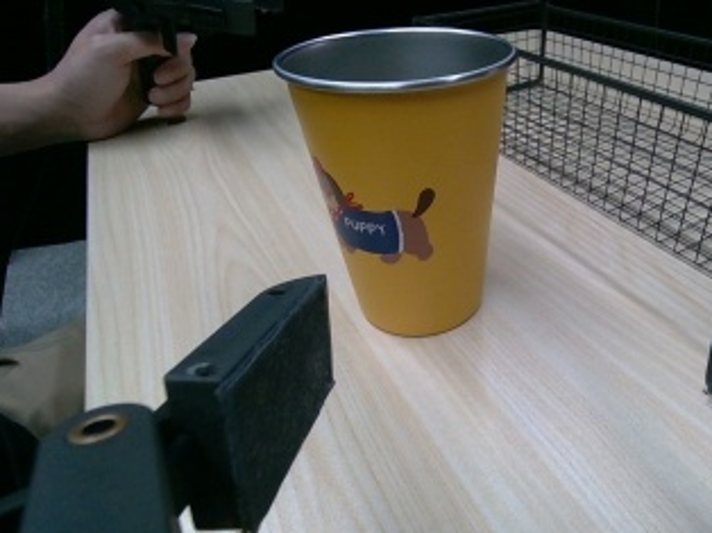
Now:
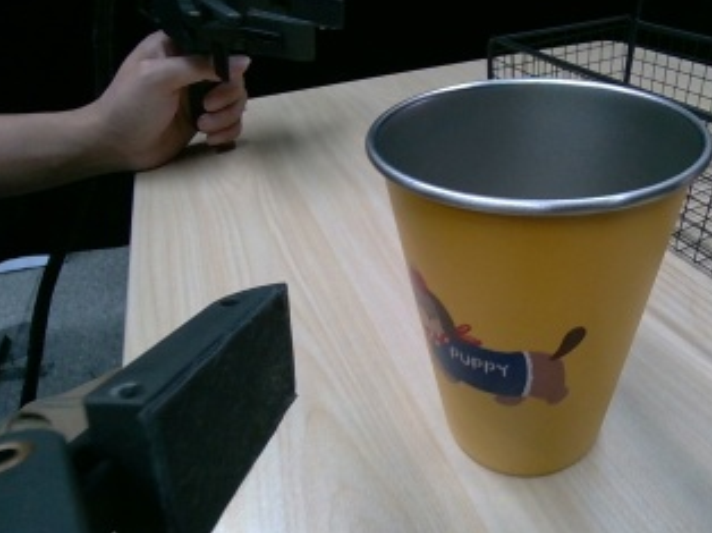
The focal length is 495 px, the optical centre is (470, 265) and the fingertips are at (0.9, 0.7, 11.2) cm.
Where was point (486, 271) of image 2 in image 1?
[358, 143]
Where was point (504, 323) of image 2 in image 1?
[377, 188]
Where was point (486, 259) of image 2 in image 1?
[356, 133]
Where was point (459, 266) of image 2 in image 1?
[340, 142]
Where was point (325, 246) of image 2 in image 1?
[266, 194]
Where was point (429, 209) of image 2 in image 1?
[320, 101]
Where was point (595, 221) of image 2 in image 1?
[438, 97]
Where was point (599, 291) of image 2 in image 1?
[441, 157]
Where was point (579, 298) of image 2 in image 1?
[429, 161]
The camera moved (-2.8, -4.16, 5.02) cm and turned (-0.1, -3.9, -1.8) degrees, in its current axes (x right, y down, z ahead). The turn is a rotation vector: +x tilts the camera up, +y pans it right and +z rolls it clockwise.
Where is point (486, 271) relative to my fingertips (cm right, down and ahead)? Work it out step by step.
Same point in image 1: (358, 143)
Lens distortion: small
Without the rotation = (358, 143) rotated by (0.1, 3.9, 1.8) degrees = (397, 141)
Shift in y = 141 − 271 = -130 px
Pixels from centre = 141 − 265 = -124 px
Depth = (focal length × move down − pixels from centre × move ahead) ÷ shift = (495 × (-4.16) − (-124) × 5.02) ÷ (-130) = (-2059.2 − (-622.48)) ÷ (-130) = -1436.72 ÷ (-130) = 11.1 cm
Right of the camera = (x − centre x) × depth ÷ focal length = (486 − 470) × 11.1 ÷ 495 = 0.4 cm
Down from the camera = (y − centre y) × depth ÷ focal length = (271 − 265) × 11.1 ÷ 495 = 0.1 cm
Offset = (right, down, depth) − fingertips = (0.4, 0.1, 11.1) − (0.9, 0.7, 11.2) = (-0.5, -0.6, -0.1) cm
Between the fingers? yes
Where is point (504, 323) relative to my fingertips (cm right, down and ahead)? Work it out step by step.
Same point in image 1: (377, 188)
Lens distortion: small
Without the rotation = (377, 188) rotated by (0.1, 3.9, 1.8) degrees = (414, 186)
Shift in y = 186 − 323 = -137 px
Pixels from centre = 186 − 265 = -79 px
Depth = (focal length × move down − pixels from centre × move ahead) ÷ shift = (495 × (-4.16) − (-79) × 5.02) ÷ (-137) = (-2059.2 − (-396.58)) ÷ (-137) = -1662.62 ÷ (-137) = 12.1 cm
Right of the camera = (x − centre x) × depth ÷ focal length = (504 − 470) × 12.1 ÷ 495 = 0.8 cm
Down from the camera = (y − centre y) × depth ÷ focal length = (323 − 265) × 12.1 ÷ 495 = 1.4 cm
Offset = (right, down, depth) − fingertips = (0.8, 1.4, 12.1) − (0.9, 0.7, 11.2) = (-0.1, 0.7, 0.9) cm
Between the fingers? maybe
